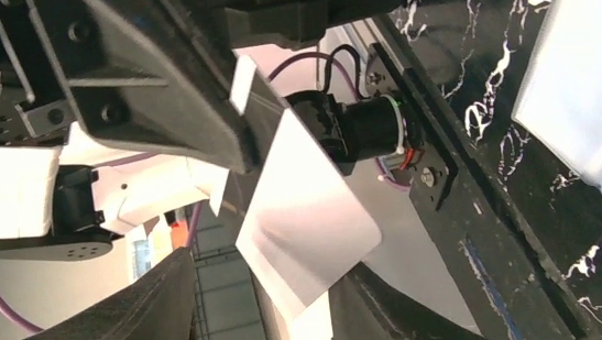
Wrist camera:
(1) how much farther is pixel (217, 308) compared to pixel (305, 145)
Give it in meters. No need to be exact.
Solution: About 2.29 m.
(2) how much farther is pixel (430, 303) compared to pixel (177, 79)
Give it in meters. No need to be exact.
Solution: About 0.43 m.
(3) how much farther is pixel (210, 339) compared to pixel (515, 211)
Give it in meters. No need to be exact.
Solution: About 1.99 m.
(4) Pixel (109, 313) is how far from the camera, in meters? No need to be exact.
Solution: About 0.09 m.
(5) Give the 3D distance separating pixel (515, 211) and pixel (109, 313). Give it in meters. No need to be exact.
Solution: About 0.34 m.
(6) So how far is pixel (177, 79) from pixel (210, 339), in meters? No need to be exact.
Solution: About 2.42 m.
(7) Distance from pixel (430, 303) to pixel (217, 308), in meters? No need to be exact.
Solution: About 2.01 m.
